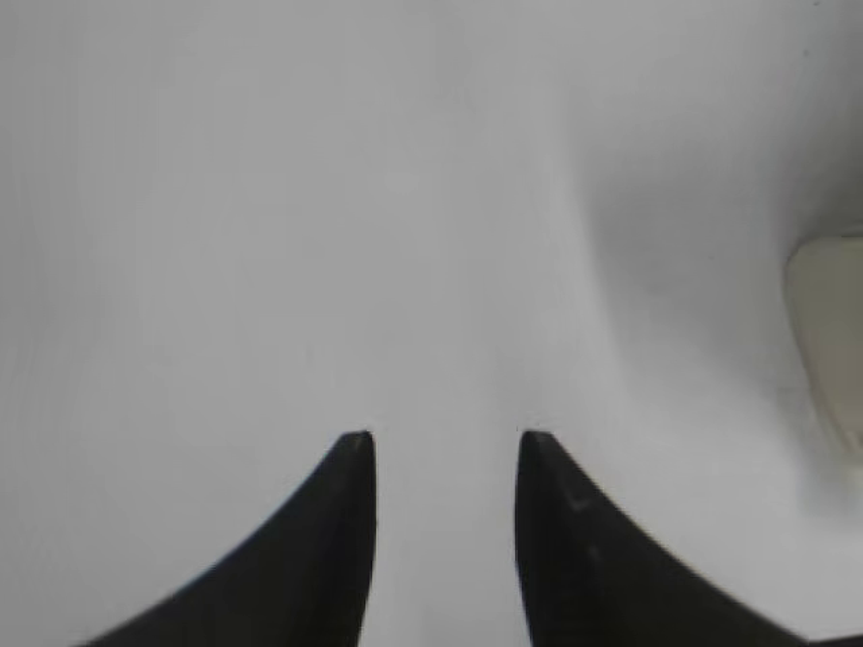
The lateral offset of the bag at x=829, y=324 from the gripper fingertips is 200 millimetres to the right.
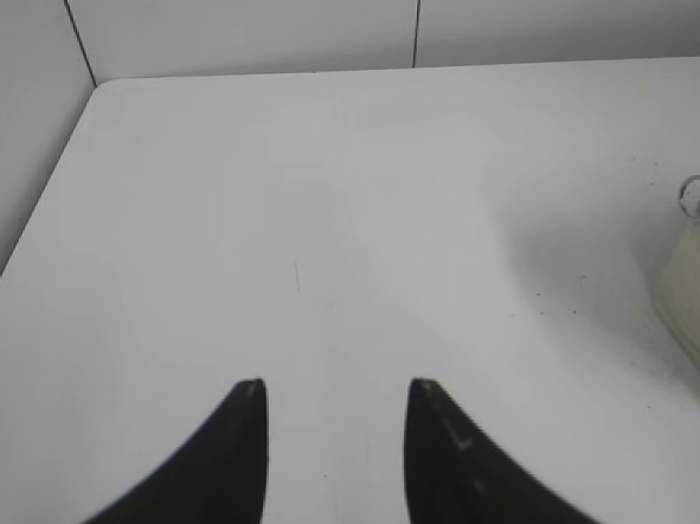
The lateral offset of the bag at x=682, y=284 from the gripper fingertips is 237 millimetres to the right.
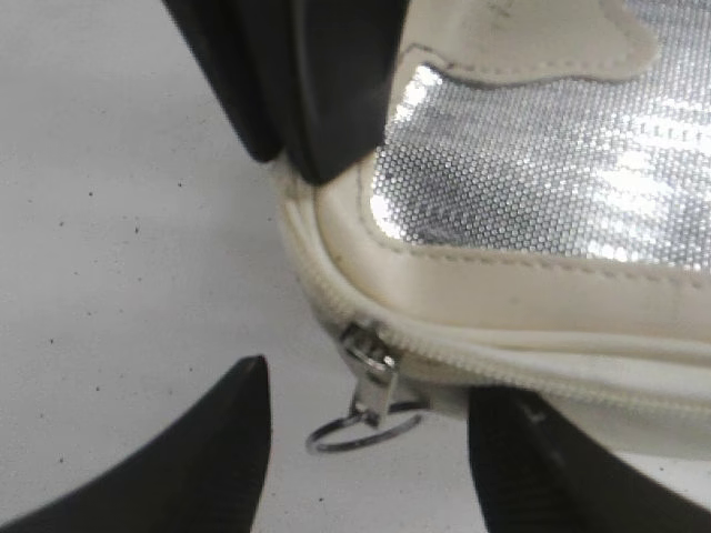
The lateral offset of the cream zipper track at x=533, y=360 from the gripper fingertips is 28 millimetres to the right.
